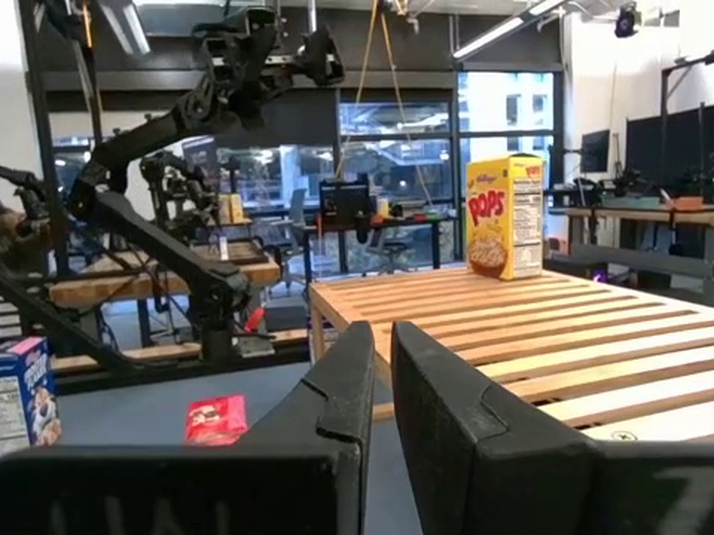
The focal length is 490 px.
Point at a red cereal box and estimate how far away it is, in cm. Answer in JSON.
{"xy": [216, 425], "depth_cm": 32.5}
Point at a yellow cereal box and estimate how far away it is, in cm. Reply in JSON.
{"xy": [503, 180], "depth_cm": 47.8}
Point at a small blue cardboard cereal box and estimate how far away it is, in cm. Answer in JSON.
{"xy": [14, 369], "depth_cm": 51.6}
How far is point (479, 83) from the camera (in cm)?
453.5
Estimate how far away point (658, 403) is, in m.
0.215
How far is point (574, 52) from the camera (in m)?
4.497
